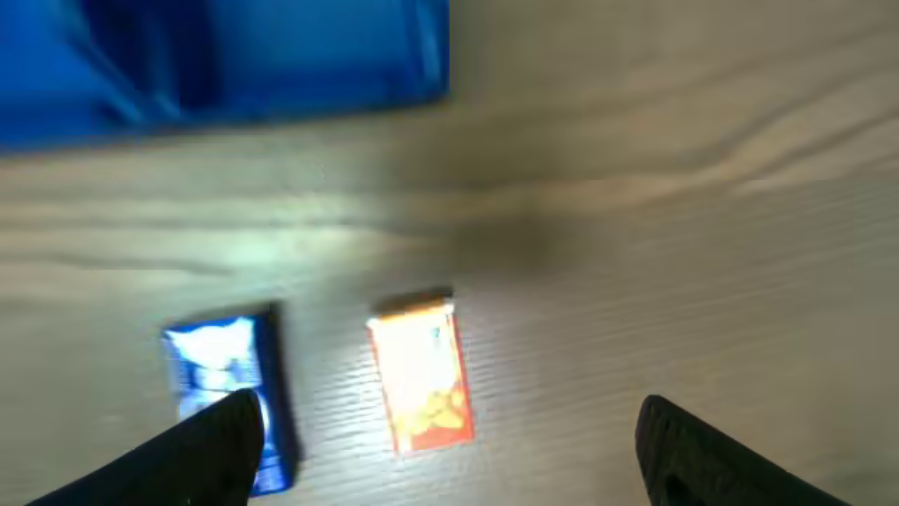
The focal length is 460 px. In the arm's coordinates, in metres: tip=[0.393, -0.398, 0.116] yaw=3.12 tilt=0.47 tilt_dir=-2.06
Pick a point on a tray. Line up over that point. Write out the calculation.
Tray: at (225, 56)
Where the gripper would land: (402, 324)
Gap right in the picture ≈ -0.076 m
Gap up in the picture ≈ 0.115 m
Picture right, in the arm's axes = (cos(yaw), sin(yaw)) = (cos(3.12), sin(3.12)) = (-1.000, 0.022)
Picture up, in the arm's axes = (-sin(yaw), cos(yaw)) = (-0.022, -1.000)
Move = gap right × picture right + gap up × picture up = -0.076 × (-1.000, 0.022) + 0.115 × (-0.022, -1.000) = (0.073, -0.117) m
Goal = tip + move = (0.393, -0.398) + (0.073, -0.117) = (0.466, -0.515) m
Length of the move = √(0.073² + (-0.117)²) = 0.138 m
Already lined up (within 0.02 m)? 0.138 ≥ 0.02, so no
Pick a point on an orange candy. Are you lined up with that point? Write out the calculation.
Orange candy: at (419, 378)
Where the gripper would land: (402, 324)
Gap right in the picture ≈ 0.008 m
Gap up in the picture ≈ -0.024 m
Picture right, in the arm's axes = (cos(yaw), sin(yaw)) = (cos(3.12), sin(3.12)) = (-1.000, 0.022)
Picture up, in the arm's axes = (-sin(yaw), cos(yaw)) = (-0.022, -1.000)
Move = gap right × picture right + gap up × picture up = 0.008 × (-1.000, 0.022) + (-0.024) × (-0.022, -1.000) = (-0.007, 0.024) m
Goal = tip + move = (0.393, -0.398) + (-0.007, 0.024) = (0.386, -0.374) m
Length of the move = √((-0.007)² + 0.024²) = 0.025 m
Lined up (within 0.02 m)? 0.025 ≥ 0.02, so no
